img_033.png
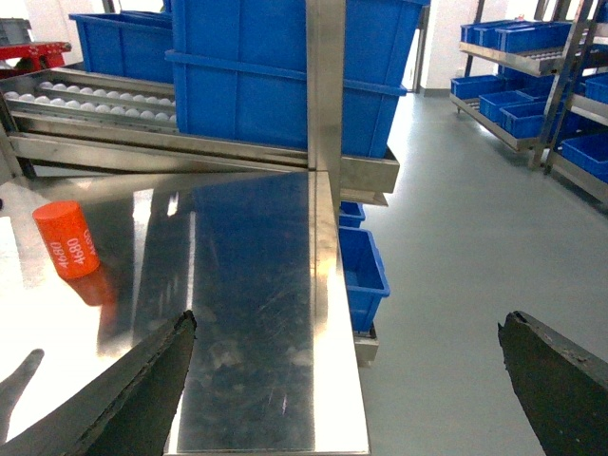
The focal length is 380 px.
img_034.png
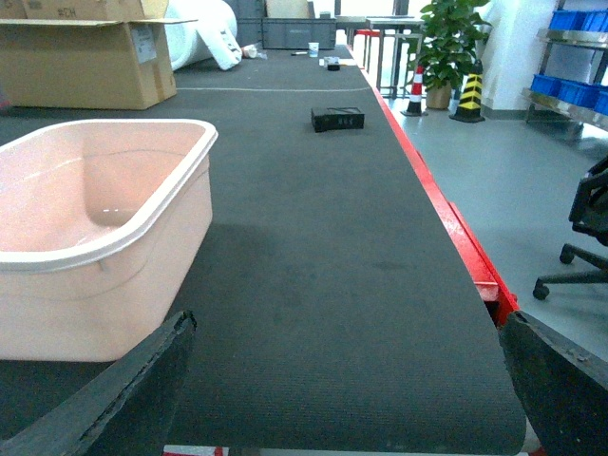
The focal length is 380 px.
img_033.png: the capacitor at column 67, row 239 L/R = Left
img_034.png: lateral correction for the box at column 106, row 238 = Left 15.5 centimeters
